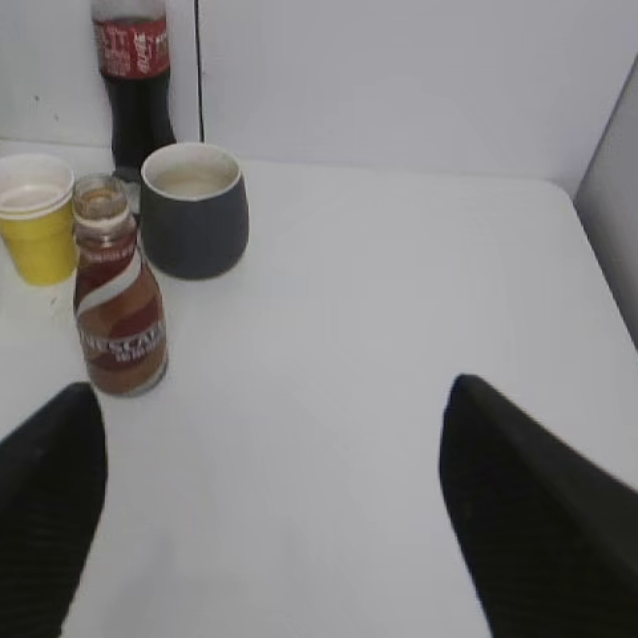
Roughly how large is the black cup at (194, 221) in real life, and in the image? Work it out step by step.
True size ≈ 11.0 cm
Endpoints: (194, 142), (194, 278)
Size in pixels = 278 - 142 = 136 px
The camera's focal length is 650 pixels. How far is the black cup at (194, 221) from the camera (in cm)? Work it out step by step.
Depth = focal length × true size / size in pixels = 650 × 11.0 / 136 = 52.6 cm
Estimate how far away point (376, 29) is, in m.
0.566
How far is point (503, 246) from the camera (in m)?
0.583
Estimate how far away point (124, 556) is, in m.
0.375
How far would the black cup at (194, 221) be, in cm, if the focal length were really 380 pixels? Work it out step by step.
Depth = focal length × true size / size in pixels = 380 × 11.0 / 136 = 30.7 cm
